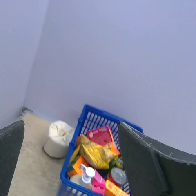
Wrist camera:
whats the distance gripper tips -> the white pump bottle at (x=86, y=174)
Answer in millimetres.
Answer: about 361 millimeters
